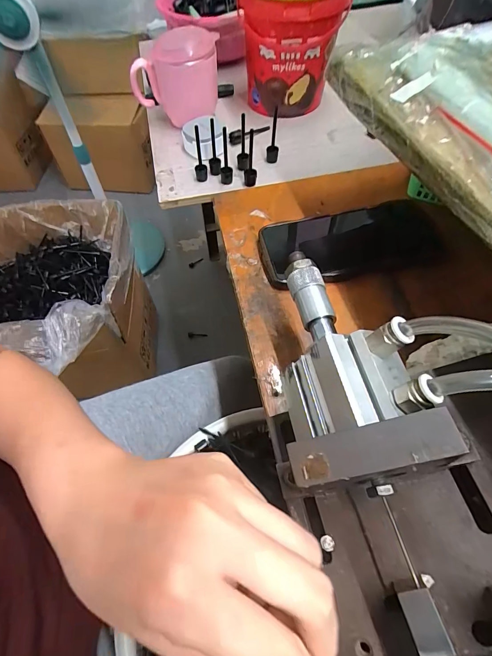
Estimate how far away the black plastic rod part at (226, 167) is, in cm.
39.2
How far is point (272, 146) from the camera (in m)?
0.402
